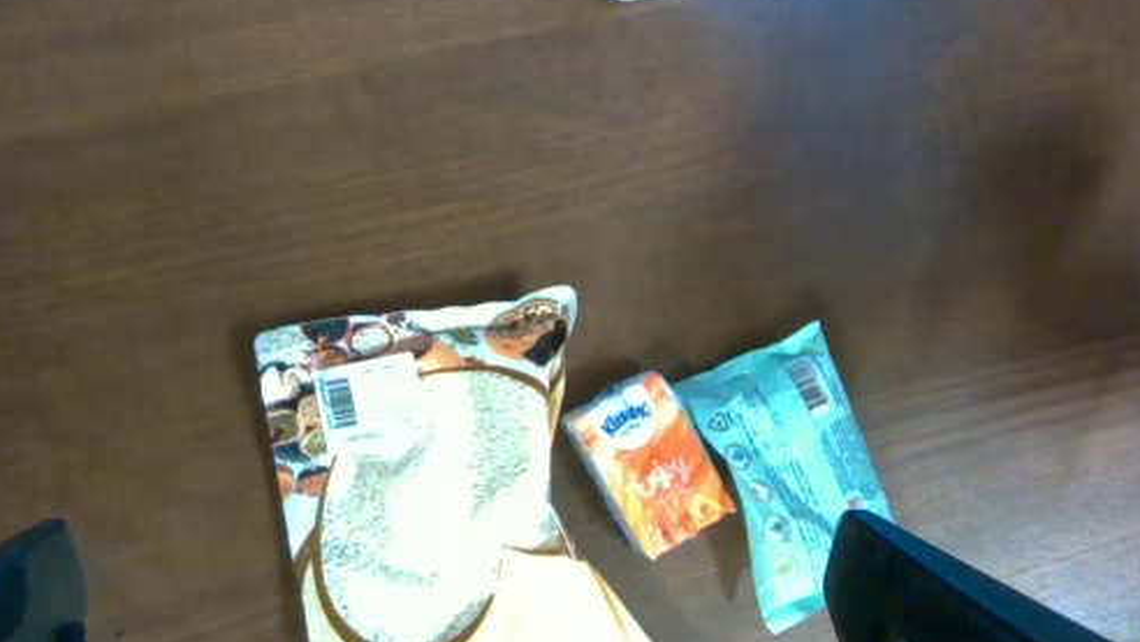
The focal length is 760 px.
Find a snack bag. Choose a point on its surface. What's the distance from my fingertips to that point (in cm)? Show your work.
Where the fingertips would meet: pixel (452, 557), depth ≈ 9.5 cm
Snack bag: pixel (770, 404), depth ≈ 35.7 cm
Ahead = object depth - fingertip depth = 35.7 - 9.5 = 26.2 cm
Right of the fingertips ≈ 14.9 cm
Down from the fingertips ≈ 2.0 cm
Straight-line distance = sqrt(ahead^2 + right^2 + down^2) = sqrt(26.2^2 + 14.9^2 + 2.0^2) = 30.2 cm
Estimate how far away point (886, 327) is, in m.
0.402
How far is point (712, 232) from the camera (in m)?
0.401
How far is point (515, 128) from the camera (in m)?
0.401
